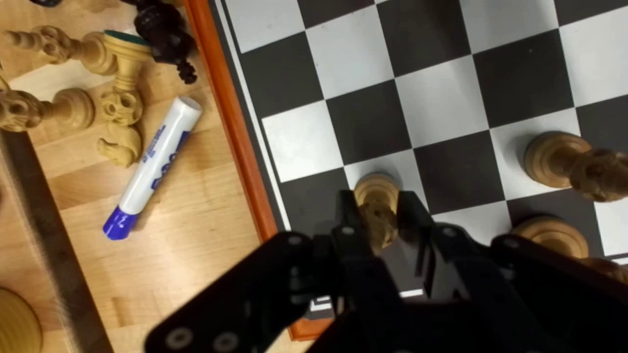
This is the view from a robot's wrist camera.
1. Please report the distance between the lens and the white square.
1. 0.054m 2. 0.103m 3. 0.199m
3
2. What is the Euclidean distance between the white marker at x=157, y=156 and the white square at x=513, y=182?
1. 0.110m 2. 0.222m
2
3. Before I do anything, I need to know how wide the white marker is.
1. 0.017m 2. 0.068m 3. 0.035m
1
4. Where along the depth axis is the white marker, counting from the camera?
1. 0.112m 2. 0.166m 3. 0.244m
3
